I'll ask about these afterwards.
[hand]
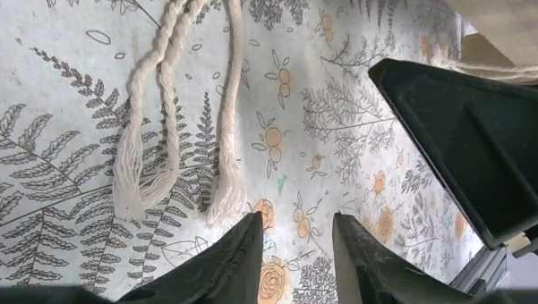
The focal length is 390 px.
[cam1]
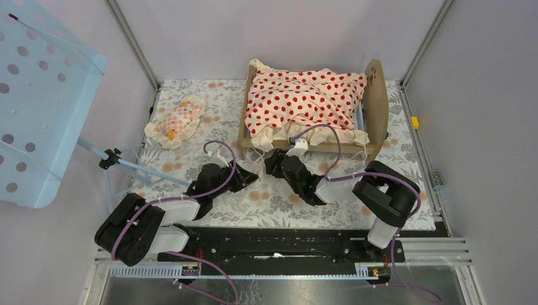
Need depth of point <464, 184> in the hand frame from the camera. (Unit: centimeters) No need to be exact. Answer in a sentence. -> The photo places point <464, 184> in the hand frame at a depth of 15 centimetres.
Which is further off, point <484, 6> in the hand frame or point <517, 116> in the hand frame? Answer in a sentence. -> Of the two, point <484, 6> in the hand frame and point <517, 116> in the hand frame, the farther is point <484, 6> in the hand frame.
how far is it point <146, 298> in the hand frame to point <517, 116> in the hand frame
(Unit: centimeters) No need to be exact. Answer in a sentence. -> Point <517, 116> in the hand frame lies at a distance from point <146, 298> in the hand frame of about 14 centimetres.
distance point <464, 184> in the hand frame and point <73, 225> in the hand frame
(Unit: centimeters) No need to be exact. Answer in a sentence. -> In the real scene, point <464, 184> in the hand frame and point <73, 225> in the hand frame are separated by 15 centimetres, point to point.
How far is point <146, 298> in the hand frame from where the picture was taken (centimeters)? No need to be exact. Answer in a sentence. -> Point <146, 298> in the hand frame is at a depth of 7 centimetres.
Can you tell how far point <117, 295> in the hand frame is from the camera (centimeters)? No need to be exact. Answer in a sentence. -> The estimated depth of point <117, 295> in the hand frame from the camera is 15 centimetres.
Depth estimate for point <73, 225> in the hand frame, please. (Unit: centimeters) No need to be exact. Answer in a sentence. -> Seen from the camera, point <73, 225> in the hand frame lies at a depth of 14 centimetres.
